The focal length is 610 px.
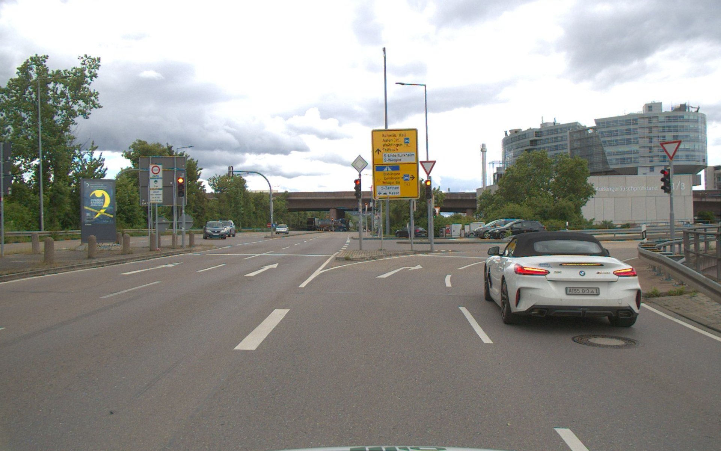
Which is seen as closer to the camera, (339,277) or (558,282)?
(558,282)

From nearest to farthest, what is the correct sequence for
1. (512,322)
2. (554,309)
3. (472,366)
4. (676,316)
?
(472,366) < (554,309) < (512,322) < (676,316)

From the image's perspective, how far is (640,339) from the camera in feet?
25.5

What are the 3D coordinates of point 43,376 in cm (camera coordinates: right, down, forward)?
(-307, 140, 576)

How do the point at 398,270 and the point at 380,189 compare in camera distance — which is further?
the point at 380,189

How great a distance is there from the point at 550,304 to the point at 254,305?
16.1 feet

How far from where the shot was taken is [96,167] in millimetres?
53362

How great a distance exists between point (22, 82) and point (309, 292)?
131 ft

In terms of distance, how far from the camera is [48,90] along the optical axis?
4408cm

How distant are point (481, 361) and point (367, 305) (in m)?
4.36

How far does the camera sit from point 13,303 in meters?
10.4

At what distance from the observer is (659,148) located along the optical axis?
24.3 m

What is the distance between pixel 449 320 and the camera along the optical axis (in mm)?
9172

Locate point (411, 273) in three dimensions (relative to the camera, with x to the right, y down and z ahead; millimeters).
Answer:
(1249, 1375, 16988)

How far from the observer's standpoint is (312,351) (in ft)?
23.0

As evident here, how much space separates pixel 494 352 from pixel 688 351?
2284 mm

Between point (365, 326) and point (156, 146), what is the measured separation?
216 feet

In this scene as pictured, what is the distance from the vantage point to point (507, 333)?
8203mm

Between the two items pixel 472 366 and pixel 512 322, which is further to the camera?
pixel 512 322

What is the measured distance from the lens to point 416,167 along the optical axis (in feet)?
96.2

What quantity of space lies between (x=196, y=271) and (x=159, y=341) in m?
9.95

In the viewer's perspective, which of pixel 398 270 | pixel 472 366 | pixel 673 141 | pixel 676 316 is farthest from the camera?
pixel 673 141

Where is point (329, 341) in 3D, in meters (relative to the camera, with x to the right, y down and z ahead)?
(-0.45, 1.41, 7.51)
